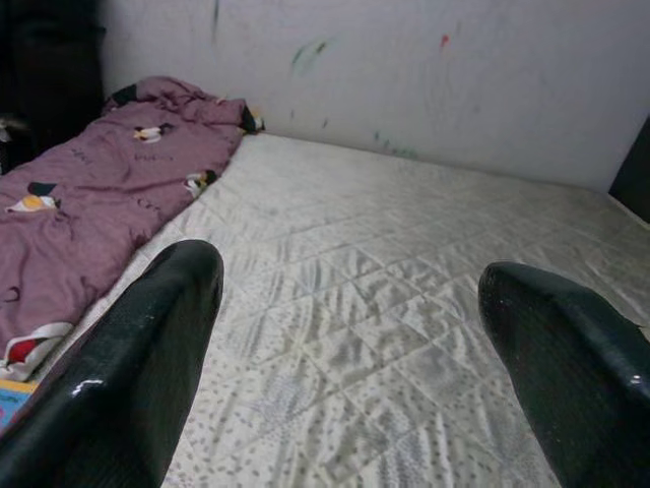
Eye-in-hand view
Tell me the distance from the viewpoint to the spot at (316,449).
480 millimetres.
Of the spot at (456,312) and the spot at (22,51), which one is farther from the camera?
The spot at (22,51).
What depth does the camera see the spot at (100,290) at?
641 millimetres.
From the camera's point of view, which is nearer: the spot at (367,258) or the spot at (232,148)?
The spot at (367,258).
What's the spatial distance between the spot at (316,449) and the spot at (623,210)?
1289 millimetres.
How much distance separates the camera from the spot at (623,210)?
1284 millimetres.
